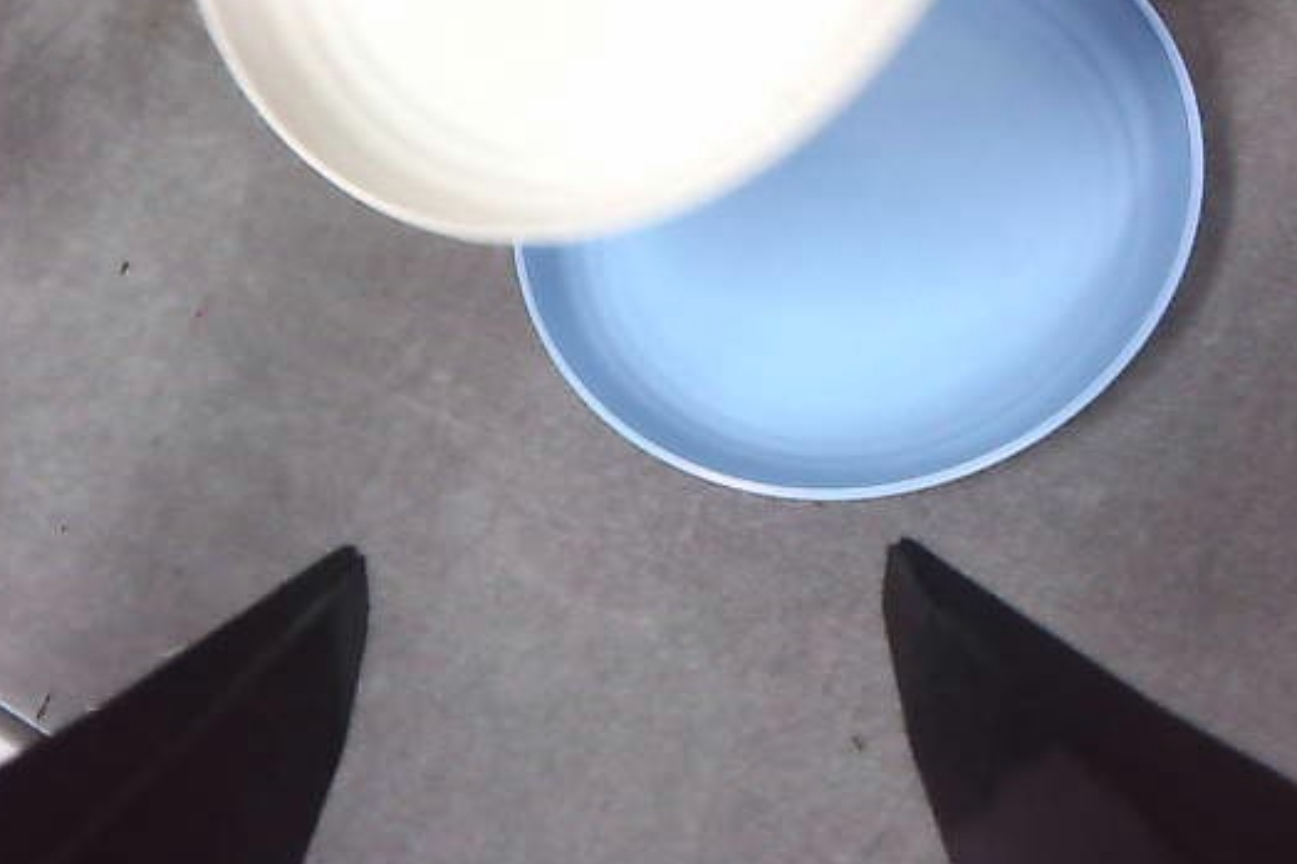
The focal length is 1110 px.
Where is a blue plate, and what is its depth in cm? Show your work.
Position in the image: (870, 323)
Edge pixels: (642, 444), (1177, 52)
Apparent size = √((1177 − 642)² + (444 − 52)²) = 663 px
True size ≈ 18.7 cm
Depth = focal length × true size / apparent size = 1110 × 18.7 / 663 = 31.3 cm
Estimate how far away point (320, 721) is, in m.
0.107
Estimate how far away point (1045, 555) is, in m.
0.302
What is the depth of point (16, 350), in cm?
42.9
